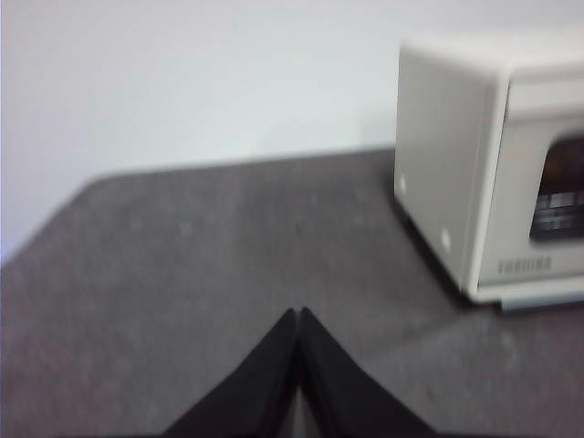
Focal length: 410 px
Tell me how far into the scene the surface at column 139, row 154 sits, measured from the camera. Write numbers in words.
Seventy-three centimetres
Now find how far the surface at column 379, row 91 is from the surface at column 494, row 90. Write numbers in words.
Forty-eight centimetres
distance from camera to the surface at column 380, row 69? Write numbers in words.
Seventy centimetres
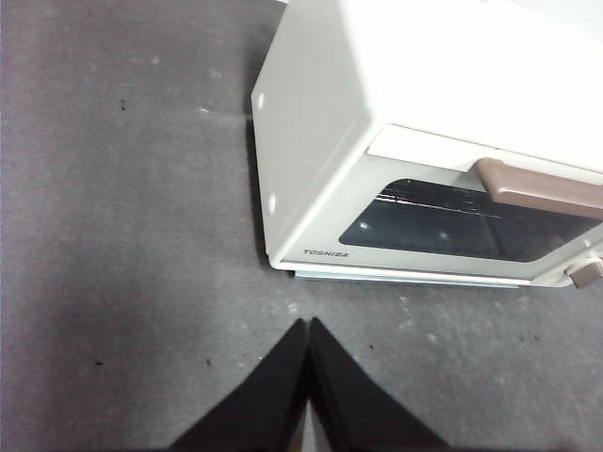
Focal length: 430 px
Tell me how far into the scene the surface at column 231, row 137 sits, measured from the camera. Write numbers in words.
Forty-six centimetres
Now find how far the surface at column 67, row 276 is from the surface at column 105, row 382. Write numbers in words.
Eight centimetres
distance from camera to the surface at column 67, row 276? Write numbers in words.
Thirty-one centimetres
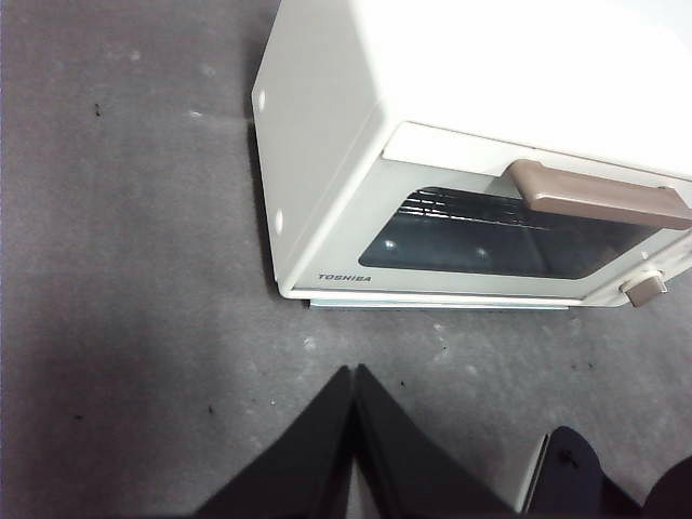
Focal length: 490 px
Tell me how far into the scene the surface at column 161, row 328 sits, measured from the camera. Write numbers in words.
Thirty-three centimetres
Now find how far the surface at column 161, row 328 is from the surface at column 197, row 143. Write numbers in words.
Eighteen centimetres
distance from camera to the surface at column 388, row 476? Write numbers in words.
Seven centimetres
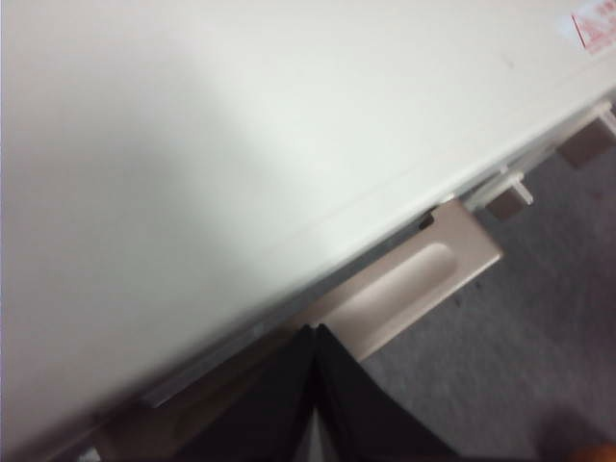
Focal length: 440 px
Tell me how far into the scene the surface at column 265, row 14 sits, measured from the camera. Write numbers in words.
Twelve centimetres
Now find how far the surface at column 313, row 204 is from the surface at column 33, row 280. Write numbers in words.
Six centimetres
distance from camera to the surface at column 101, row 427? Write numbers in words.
Ten centimetres
